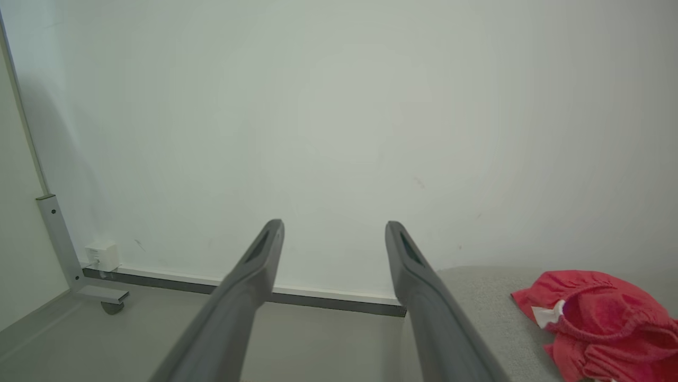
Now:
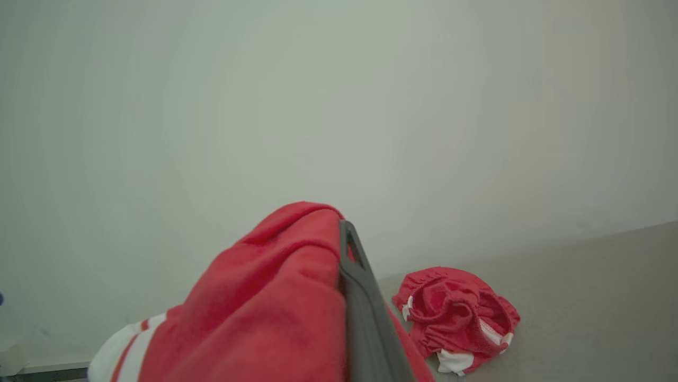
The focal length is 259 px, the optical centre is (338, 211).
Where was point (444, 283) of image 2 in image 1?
[619, 296]
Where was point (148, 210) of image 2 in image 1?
[238, 143]
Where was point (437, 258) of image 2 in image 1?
[537, 256]
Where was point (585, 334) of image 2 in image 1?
out of view
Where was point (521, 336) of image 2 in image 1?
out of view
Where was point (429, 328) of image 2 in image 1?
[593, 348]
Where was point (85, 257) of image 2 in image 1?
[174, 178]
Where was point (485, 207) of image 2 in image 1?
[617, 210]
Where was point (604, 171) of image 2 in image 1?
out of view
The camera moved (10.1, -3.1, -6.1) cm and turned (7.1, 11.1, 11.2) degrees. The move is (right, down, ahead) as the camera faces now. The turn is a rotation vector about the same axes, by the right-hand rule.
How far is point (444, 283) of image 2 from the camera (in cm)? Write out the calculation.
Same point in image 1: (619, 296)
Lens distortion: too large to triangulate
Estimated depth ~ 33.7 cm
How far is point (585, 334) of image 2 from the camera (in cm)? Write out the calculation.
Same point in image 1: out of view, so can't triangulate
Estimated depth ~ 29.5 cm
